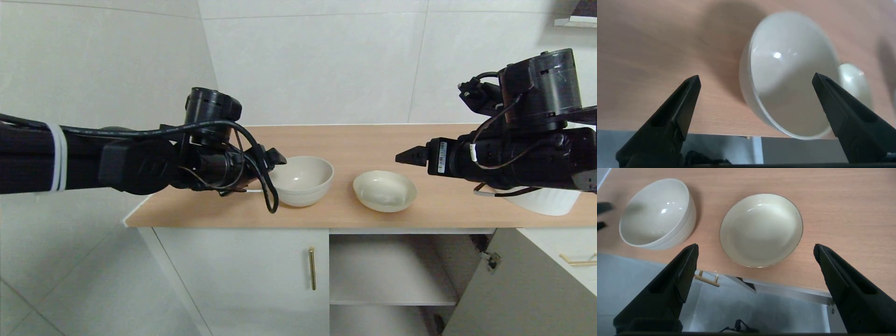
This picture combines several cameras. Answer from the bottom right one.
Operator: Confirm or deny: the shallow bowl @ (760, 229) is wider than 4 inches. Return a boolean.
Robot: true
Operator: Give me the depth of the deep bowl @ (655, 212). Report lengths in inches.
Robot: The depth is 14.2 inches.
